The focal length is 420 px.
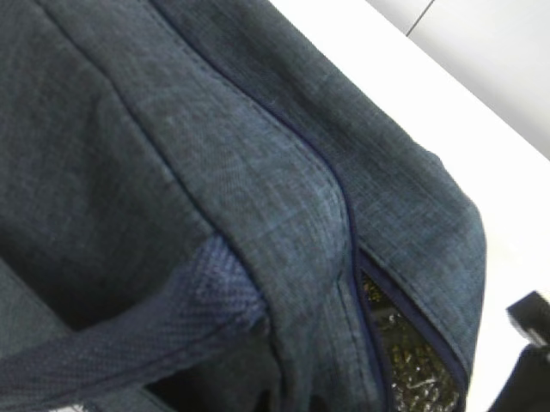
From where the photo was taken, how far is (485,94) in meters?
0.444

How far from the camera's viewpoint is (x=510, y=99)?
445 millimetres

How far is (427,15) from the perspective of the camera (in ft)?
1.454

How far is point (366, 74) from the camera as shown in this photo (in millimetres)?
381

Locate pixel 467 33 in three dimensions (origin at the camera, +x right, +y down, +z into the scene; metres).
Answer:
(0.197, -0.167, 0.441)

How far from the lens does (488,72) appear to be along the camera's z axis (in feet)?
1.464

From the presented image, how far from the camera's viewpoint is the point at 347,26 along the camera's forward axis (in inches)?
15.55

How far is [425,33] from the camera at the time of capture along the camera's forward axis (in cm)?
44.3

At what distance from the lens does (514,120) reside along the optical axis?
1.460 ft

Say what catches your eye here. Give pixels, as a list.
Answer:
- bag (215, 154)
